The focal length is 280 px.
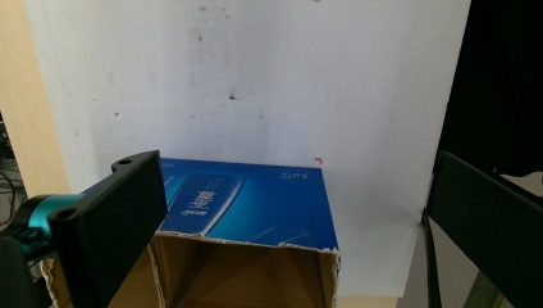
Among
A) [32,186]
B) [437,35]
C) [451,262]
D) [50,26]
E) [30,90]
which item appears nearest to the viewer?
[437,35]

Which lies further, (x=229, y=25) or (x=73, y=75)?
(x=73, y=75)

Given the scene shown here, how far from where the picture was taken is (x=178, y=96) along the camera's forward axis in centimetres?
34.4

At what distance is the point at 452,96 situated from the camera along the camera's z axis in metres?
0.389

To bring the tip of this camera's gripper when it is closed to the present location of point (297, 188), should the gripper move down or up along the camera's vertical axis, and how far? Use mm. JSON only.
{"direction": "down", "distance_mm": 30}

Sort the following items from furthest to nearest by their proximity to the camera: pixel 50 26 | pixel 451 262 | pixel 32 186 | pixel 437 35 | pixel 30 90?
1. pixel 451 262
2. pixel 32 186
3. pixel 30 90
4. pixel 50 26
5. pixel 437 35

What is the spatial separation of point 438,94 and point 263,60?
21.1 centimetres

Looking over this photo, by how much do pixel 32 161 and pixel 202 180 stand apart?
0.280 meters

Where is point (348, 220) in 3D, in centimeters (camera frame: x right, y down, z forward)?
(10.8, 9.2, 38.8)

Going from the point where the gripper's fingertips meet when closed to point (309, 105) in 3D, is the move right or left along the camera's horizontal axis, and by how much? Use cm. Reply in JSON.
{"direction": "right", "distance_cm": 3.6}

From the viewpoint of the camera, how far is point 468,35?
36.2cm

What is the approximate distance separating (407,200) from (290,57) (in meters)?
0.245

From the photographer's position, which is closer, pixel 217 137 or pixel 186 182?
pixel 186 182

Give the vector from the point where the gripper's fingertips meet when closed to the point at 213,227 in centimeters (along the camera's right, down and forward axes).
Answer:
(-5.8, 5.3, 11.6)

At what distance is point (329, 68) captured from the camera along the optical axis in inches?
12.74

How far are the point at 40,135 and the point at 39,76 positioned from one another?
0.271 feet

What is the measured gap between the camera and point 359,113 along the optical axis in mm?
339

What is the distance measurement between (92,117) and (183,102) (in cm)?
12.6

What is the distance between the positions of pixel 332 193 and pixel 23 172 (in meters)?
0.451

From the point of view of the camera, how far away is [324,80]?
1.077ft

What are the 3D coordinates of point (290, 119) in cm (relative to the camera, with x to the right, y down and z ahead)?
(2.3, -4.2, 34.6)

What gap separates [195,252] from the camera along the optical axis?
13.42 inches

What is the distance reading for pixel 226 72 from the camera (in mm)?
331

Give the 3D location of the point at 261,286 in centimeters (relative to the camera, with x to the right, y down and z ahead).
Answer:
(-1.1, 14.2, 29.6)

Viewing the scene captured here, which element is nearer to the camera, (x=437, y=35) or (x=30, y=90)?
(x=437, y=35)

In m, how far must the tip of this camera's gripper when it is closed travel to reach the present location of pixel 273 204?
0.163

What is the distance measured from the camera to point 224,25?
31.4 centimetres
